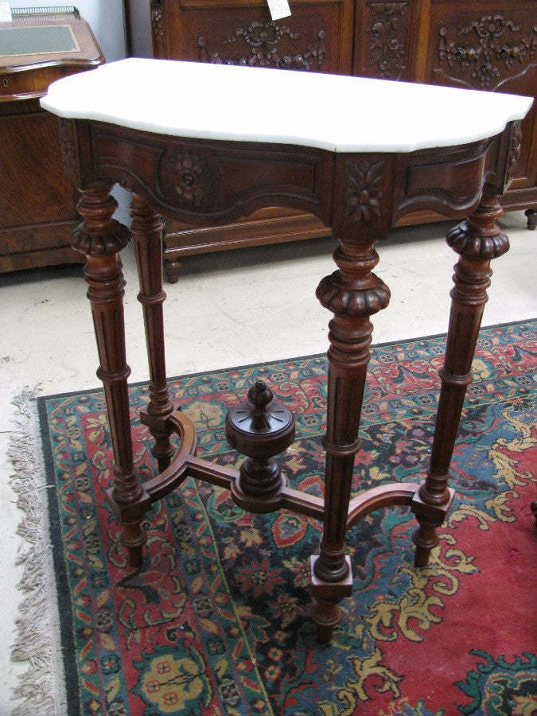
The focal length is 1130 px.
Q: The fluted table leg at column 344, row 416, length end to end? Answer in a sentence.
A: Tip to tip, the fluted table leg at column 344, row 416 measures about 0.57 m.
